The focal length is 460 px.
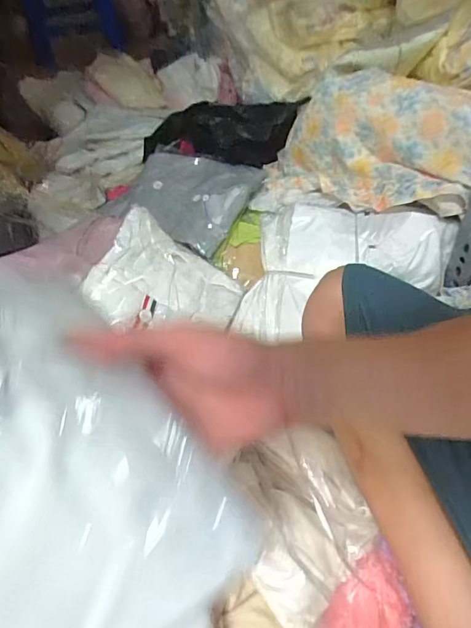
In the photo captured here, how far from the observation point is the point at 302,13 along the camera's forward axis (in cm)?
91.6

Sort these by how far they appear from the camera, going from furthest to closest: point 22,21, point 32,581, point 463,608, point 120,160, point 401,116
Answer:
point 22,21
point 120,160
point 401,116
point 463,608
point 32,581

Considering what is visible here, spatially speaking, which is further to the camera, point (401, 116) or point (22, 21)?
point (22, 21)

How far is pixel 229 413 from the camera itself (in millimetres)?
276

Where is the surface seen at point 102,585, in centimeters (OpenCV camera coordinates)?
(-4.9, 10.0, 16.9)

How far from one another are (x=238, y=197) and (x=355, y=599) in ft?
1.92

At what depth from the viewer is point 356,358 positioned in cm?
30.4

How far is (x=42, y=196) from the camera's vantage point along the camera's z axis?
2.680ft

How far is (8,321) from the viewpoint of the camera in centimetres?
21.7

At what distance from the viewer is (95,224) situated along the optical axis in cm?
76.7

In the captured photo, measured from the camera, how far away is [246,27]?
3.403ft

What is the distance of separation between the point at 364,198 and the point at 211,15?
2.595ft

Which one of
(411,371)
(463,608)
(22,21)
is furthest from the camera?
(22,21)

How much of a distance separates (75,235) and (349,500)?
561 millimetres

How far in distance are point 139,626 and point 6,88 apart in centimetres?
145.9

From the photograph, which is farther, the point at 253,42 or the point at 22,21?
the point at 22,21

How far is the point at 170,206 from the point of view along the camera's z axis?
0.78 metres

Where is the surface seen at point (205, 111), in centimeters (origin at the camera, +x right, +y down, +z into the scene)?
(-5.5, -36.6, 83.1)

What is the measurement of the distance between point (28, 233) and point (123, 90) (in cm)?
59.4

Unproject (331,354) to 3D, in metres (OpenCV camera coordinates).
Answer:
(0.064, 0.027, 0.304)

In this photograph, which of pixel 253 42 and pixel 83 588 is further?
pixel 253 42

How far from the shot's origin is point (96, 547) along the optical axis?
0.17 meters

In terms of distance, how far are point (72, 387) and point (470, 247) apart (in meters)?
0.51
